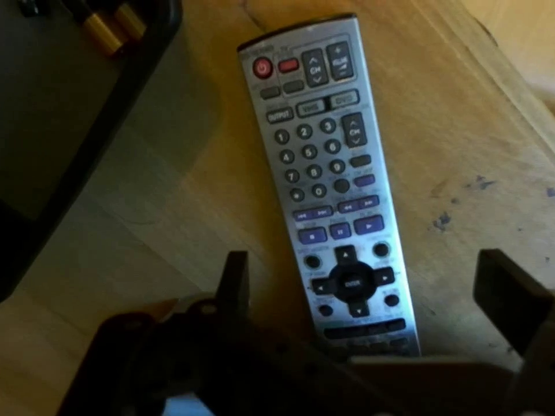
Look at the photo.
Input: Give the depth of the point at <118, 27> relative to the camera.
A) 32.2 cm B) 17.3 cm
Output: B
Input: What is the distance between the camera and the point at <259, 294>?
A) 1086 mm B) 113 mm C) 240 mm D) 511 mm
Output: C
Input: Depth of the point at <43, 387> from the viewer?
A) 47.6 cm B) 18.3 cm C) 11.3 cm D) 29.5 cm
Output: D
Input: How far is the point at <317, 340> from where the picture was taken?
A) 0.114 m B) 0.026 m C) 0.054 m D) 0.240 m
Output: D
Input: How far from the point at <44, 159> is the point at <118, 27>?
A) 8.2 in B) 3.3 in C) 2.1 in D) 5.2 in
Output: B
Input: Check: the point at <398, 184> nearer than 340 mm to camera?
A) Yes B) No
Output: A
